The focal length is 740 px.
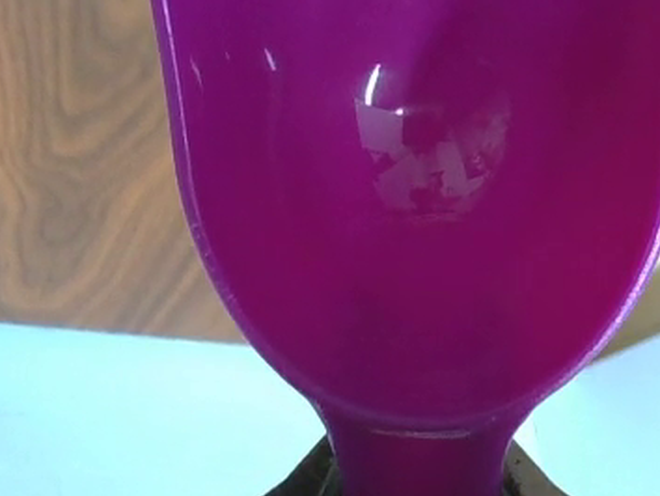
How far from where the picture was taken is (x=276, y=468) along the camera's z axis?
60.0 cm

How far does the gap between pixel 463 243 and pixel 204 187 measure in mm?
32

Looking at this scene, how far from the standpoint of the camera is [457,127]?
89 mm

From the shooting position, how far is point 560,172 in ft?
0.289

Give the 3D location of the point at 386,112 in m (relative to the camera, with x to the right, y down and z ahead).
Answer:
(0.007, -0.016, 0.090)

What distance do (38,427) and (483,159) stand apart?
0.512 meters

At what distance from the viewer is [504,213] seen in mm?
90

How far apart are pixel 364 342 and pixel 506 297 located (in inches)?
0.73

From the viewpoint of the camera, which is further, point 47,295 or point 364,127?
point 47,295

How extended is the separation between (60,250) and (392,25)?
0.370 meters

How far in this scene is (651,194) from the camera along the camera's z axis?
0.083m

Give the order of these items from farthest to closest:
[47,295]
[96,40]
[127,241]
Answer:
[47,295] → [127,241] → [96,40]

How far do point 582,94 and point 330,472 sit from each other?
61mm

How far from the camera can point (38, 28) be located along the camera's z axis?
0.285m

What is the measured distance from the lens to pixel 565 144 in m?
0.088

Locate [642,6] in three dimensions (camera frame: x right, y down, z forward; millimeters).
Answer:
(34, -26, 79)

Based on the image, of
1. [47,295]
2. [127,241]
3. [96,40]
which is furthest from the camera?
[47,295]

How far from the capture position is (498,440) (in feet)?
0.306

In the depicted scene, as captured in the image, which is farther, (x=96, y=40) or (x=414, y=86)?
(x=96, y=40)

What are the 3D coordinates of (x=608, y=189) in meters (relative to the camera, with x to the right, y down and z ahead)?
(0.033, -0.007, 0.085)

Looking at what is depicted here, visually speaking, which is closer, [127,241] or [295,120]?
[295,120]

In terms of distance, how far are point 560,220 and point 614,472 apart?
0.669 meters

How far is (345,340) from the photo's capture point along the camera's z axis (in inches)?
3.65
